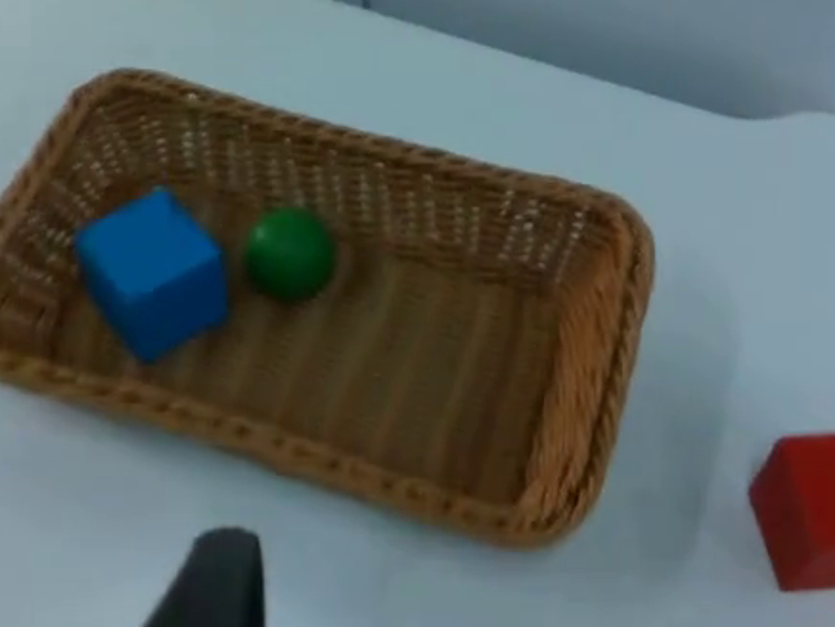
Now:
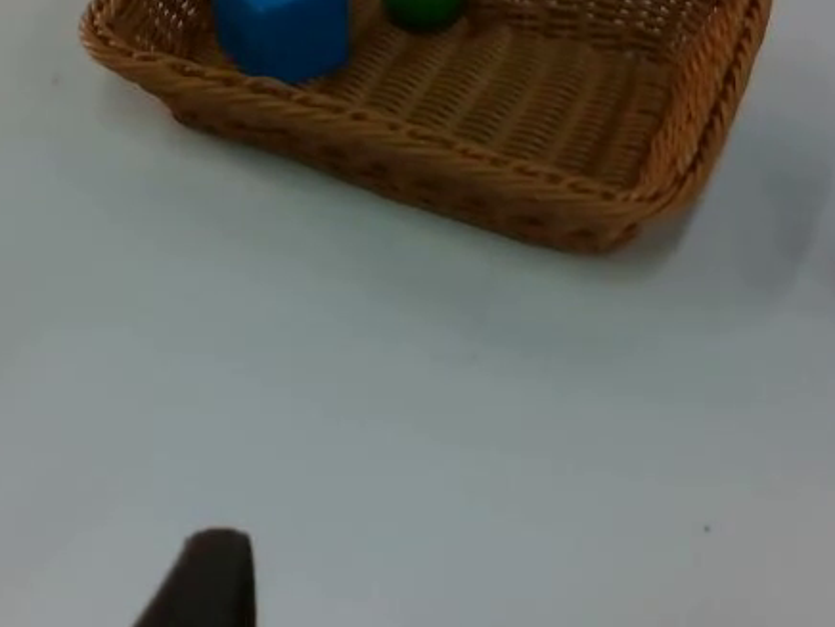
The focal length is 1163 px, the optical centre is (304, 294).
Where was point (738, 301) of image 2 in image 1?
[637, 585]
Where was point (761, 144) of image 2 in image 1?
[650, 383]
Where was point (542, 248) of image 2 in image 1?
[439, 529]
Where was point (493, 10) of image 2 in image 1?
[374, 239]
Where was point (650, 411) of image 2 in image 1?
out of view
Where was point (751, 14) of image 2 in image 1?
[634, 278]
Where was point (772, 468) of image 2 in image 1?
out of view
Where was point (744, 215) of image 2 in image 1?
[638, 474]
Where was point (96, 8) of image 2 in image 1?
out of view
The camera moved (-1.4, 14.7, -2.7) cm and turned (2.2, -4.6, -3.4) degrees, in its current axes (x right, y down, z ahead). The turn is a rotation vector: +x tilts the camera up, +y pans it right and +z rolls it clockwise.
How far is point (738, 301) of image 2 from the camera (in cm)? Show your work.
Same point in image 1: (637, 585)
Lens distortion: small
Without the rotation = (637, 585) rotated by (-2.2, 4.6, 3.4) degrees = (725, 664)
Disparity in y = 664 − 301 = 363 px
Pixels from centre = 664 − 294 = 370 px
Depth = (focal length × move down − pixels from centre × move ahead) / disparity = (1163 × 14.7 − 370 × (-2.7)) / 363 = (17096.1 − (-999)) / 363 = 18095.1 / 363 = 49.8 cm
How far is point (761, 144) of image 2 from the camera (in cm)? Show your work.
Same point in image 1: (650, 383)
Lens distortion: small
Without the rotation = (650, 383) rotated by (-2.2, 4.6, 3.4) degrees = (748, 455)
Disparity in y = 455 − 144 = 311 px
Pixels from centre = 455 − 294 = 161 px
Depth = (focal length × move down − pixels from centre × move ahead) / disparity = (1163 × 14.7 − 161 × (-2.7)) / 311 = (17096.1 − (-434.7)) / 311 = 17530.8 / 311 = 56.4 cm
